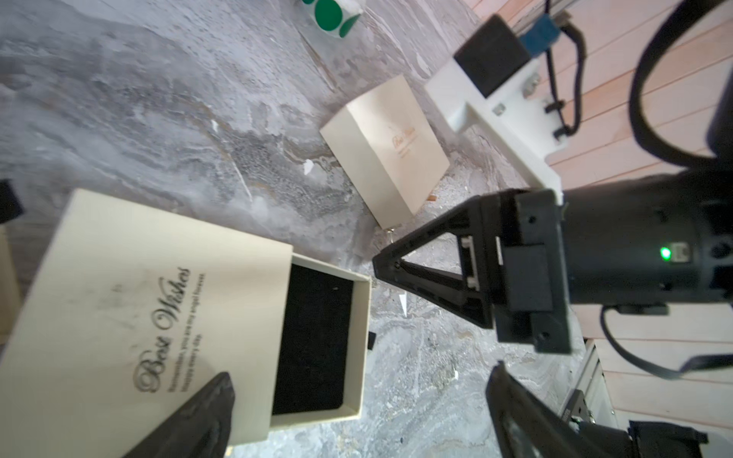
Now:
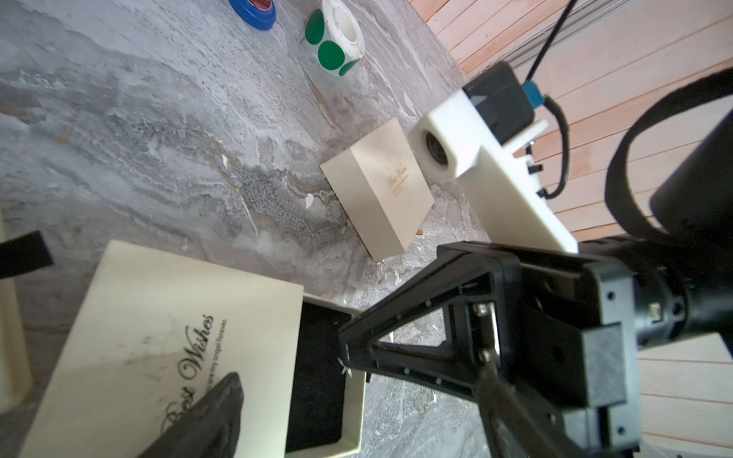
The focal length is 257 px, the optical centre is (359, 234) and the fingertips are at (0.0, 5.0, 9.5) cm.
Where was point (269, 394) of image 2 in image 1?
[253, 348]
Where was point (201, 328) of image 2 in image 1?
[176, 280]
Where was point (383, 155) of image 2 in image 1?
[386, 115]
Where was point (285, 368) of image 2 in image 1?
[272, 324]
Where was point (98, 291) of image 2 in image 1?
[64, 237]
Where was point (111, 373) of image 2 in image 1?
[80, 317]
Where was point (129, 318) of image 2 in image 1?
[98, 265]
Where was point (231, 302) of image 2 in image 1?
[210, 256]
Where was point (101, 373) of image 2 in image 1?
[70, 317]
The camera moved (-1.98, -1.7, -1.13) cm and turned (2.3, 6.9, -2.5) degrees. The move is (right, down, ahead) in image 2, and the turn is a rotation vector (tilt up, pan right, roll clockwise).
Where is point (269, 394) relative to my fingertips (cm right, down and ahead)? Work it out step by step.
Match in image 1: (253, 348)
Lens distortion: small
Without the rotation = (253, 348) rotated by (-2.3, -6.9, 2.5) degrees = (206, 362)
Parallax in x = 206 - 269 = -63 px
Pixels from centre = 206 - 359 = -153 px
Depth = (focal length * move right - pixels from centre * move ahead) / parallax = (257 * (-1.98) - (-153) * (-1.13)) / (-63) = (-508.86 - 172.89) / (-63) = -681.75 / (-63) = 10.8 cm
Right of the camera ≈ -3.8 cm
Down from the camera ≈ 6.3 cm
From the fingertips = (right, down, depth) - fingertips = (-3.8, 6.3, 10.8) - (0.0, 5.0, 9.5) = (-3.8, 1.3, 1.3) cm
Would the fingertips close on that exact spot? maybe
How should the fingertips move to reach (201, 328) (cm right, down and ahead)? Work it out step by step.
Match in image 1: (176, 280)
Lens distortion: small
Without the rotation = (176, 280) rotated by (-2.3, -6.9, 2.5) degrees = (121, 286)
Parallax in x = 121 - 201 = -80 px
Pixels from centre = 121 - 359 = -238 px
Depth = (focal length * move right - pixels from centre * move ahead) / parallax = (257 * (-1.98) - (-238) * (-1.13)) / (-80) = (-508.86 - 268.94) / (-80) = -777.8 / (-80) = 9.7 cm
Right of the camera ≈ -6.0 cm
Down from the camera ≈ 3.3 cm
From the fingertips = (right, down, depth) - fingertips = (-6.0, 3.3, 9.7) - (0.0, 5.0, 9.5) = (-6.0, -1.7, 0.2) cm
Would the fingertips close on that exact spot? no
